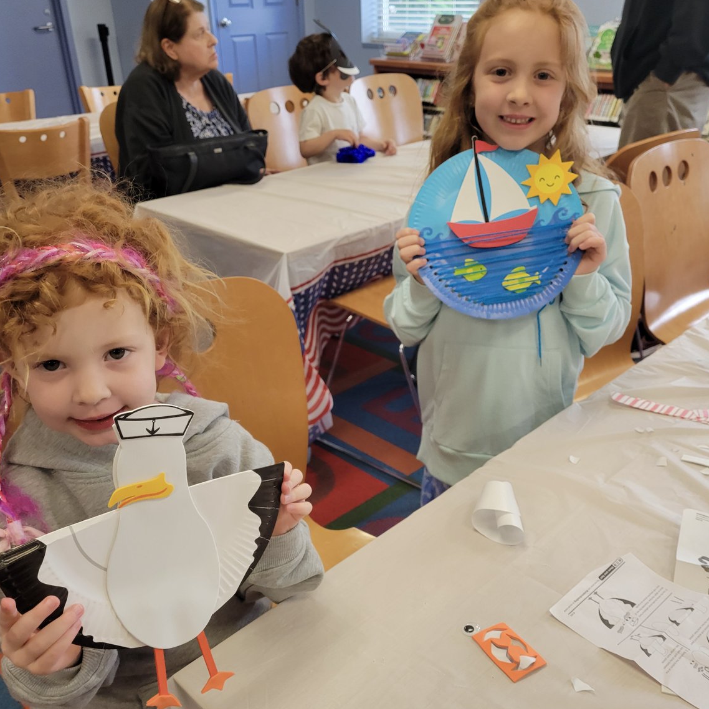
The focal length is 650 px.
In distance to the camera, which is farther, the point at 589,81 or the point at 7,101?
the point at 7,101

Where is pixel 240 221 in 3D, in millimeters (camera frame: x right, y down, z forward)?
(-327, -382, 1852)

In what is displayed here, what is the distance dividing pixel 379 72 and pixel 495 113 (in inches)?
203

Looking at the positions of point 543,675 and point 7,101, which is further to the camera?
point 7,101

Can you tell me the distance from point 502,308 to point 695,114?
2.01m

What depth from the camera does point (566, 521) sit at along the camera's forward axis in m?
0.79

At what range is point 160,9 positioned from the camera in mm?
2268

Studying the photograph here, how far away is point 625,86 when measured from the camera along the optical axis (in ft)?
8.57

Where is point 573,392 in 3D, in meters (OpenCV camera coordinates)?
(0.40, 0.07, 1.19)

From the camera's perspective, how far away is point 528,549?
29.3 inches

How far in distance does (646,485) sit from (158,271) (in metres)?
0.68

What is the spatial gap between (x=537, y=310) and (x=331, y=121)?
1.98m

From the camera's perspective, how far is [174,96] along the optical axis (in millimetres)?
2342

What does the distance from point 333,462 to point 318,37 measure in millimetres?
1786

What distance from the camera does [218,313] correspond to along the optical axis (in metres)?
1.01

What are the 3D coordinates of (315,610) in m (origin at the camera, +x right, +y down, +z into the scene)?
(-0.04, 0.27, 0.68)

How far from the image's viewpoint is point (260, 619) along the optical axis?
26.3 inches

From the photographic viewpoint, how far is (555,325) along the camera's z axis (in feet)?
3.62

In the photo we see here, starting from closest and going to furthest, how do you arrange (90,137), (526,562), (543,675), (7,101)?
(543,675) < (526,562) < (90,137) < (7,101)

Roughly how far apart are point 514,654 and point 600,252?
1.99 feet

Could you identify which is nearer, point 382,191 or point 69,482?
point 69,482

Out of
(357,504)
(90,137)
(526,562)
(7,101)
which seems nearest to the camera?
(526,562)

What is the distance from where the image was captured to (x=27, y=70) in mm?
5245
